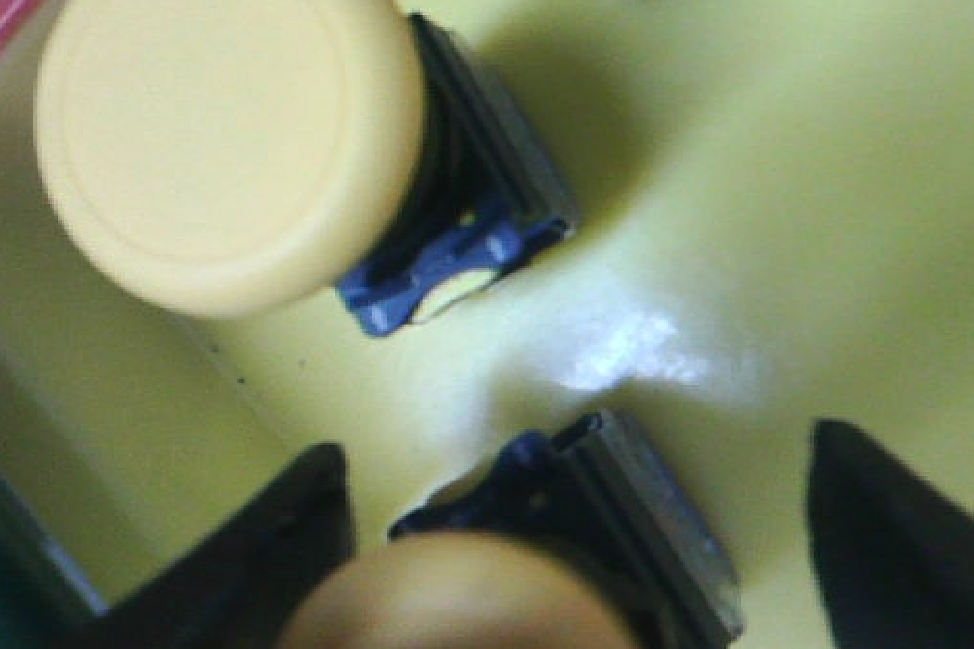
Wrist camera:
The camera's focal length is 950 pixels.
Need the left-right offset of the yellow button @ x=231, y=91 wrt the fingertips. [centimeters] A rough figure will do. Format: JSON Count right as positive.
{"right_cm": -3}
